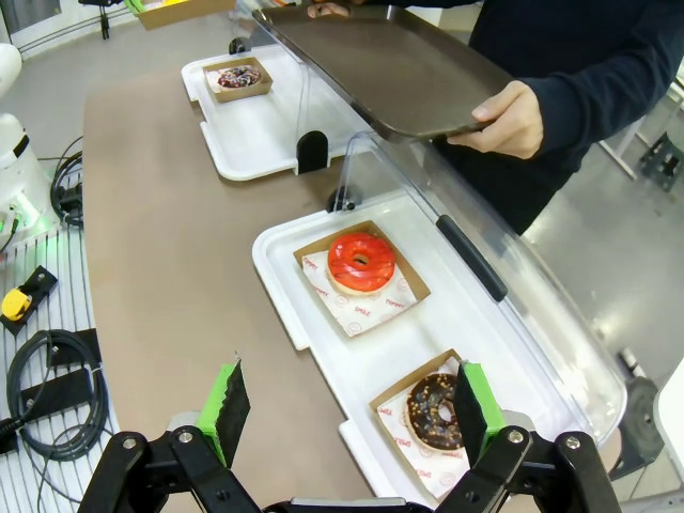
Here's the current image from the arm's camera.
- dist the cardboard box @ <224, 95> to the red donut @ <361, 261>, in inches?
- About 18.9 in
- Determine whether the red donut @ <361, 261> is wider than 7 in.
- No
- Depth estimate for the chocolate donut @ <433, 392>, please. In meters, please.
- About 0.415 m
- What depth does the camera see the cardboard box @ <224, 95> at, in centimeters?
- About 71.8 cm
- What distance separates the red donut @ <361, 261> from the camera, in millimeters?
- About 508 mm
